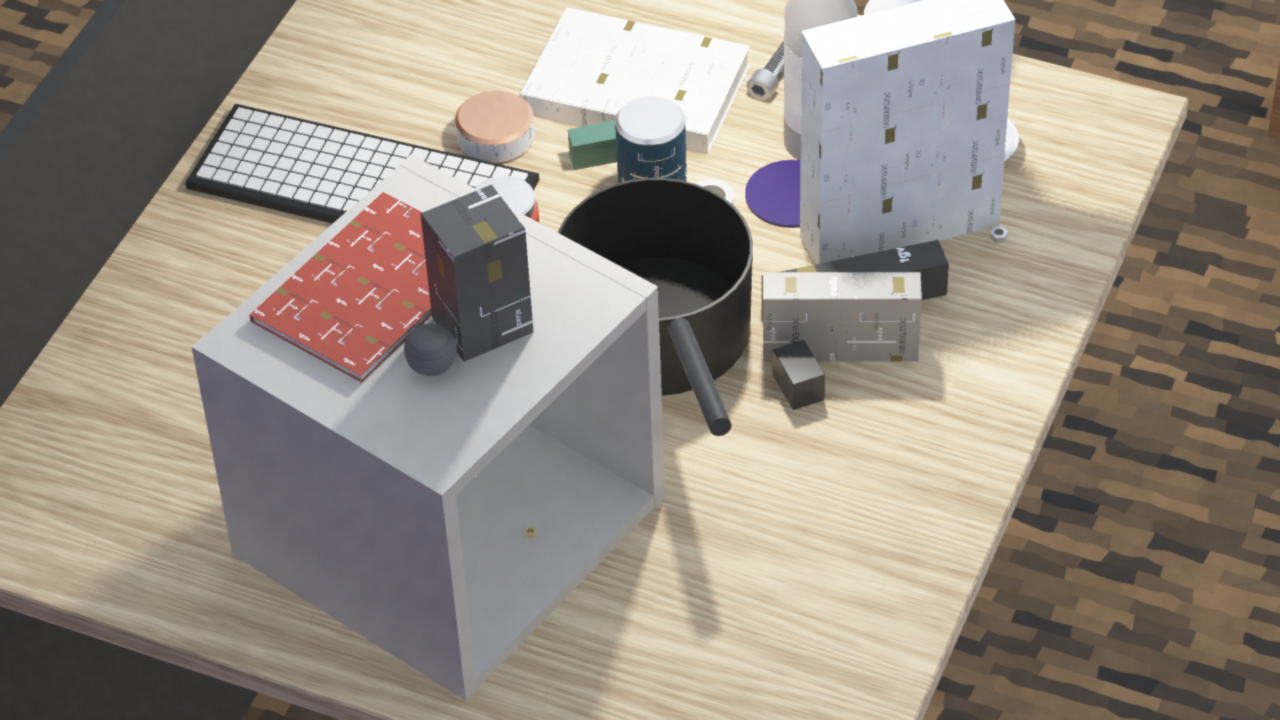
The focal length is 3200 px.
the block at <592, 145> z distance from camera - 3.43 m
pixel <525, 602> depth from viewpoint - 3.03 m
estimated depth of the box at <904, 126> - 3.22 m
proximity winner pixel <782, 175> vs the ball at <430, 349> - the ball at <430, 349>
